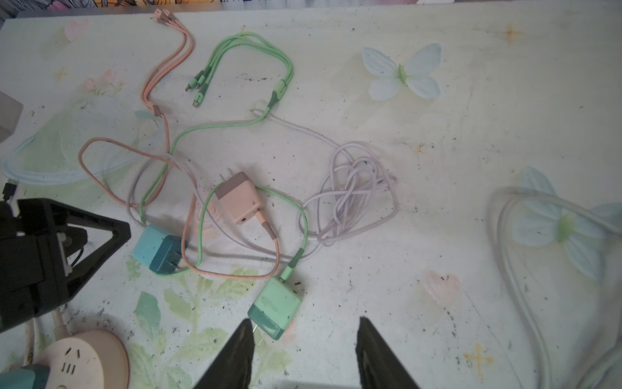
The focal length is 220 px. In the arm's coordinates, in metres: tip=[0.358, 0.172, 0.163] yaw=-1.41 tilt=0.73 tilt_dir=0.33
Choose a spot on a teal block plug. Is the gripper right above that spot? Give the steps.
Teal block plug: pixel (273, 310)
Going straight down, the gripper lands at: (323, 290)
Gap right in the picture: about -0.049 m
Gap up in the picture: about -0.015 m
Picture right, in the arm's axes = (cos(yaw), sin(yaw)) = (cos(-1.41), sin(-1.41)) = (0.160, -0.987)
Picture up, in the arm's axes = (-sin(yaw), cos(yaw)) = (0.987, 0.160)
Move = gap right * picture right + gap up * picture up = -0.049 * (0.160, -0.987) + (-0.015) * (0.987, 0.160) = (-0.023, 0.046) m
Goal = tip + move = (0.358, 0.172) + (-0.023, 0.046) = (0.335, 0.218) m
Length of the move = sqrt((-0.023)^2 + 0.046^2) = 0.051 m
Lined up (within 0.02 m)? 0.051 >= 0.02, so no
